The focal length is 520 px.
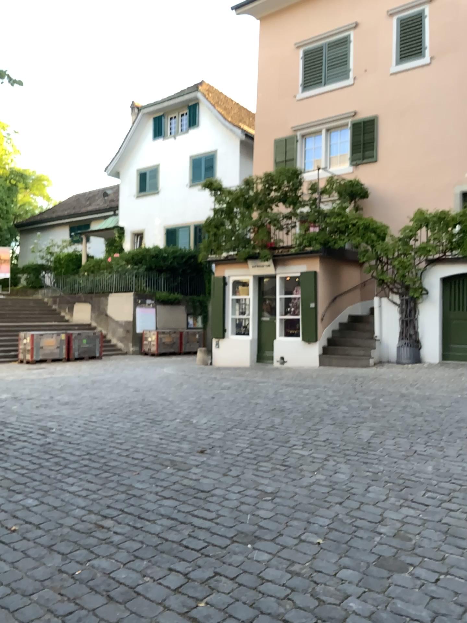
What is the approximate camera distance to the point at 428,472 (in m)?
4.29

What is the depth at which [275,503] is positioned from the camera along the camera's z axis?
3656 millimetres

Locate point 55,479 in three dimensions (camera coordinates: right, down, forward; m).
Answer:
(-1.43, 1.41, 4.21)

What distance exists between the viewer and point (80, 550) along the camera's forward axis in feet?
9.78

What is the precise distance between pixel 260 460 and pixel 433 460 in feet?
5.02

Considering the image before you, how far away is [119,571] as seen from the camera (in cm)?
273

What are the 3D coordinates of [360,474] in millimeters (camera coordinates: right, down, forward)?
(1045, 1391, 4266)

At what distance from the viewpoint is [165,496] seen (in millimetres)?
3811

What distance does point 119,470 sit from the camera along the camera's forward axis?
4.43 metres

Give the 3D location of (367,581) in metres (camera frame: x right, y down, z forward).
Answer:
(0.68, 1.40, 2.63)

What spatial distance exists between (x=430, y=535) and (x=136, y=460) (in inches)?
102

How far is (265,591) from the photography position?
2.53m

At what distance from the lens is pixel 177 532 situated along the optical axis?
319 centimetres

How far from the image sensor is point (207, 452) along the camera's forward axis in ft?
16.2
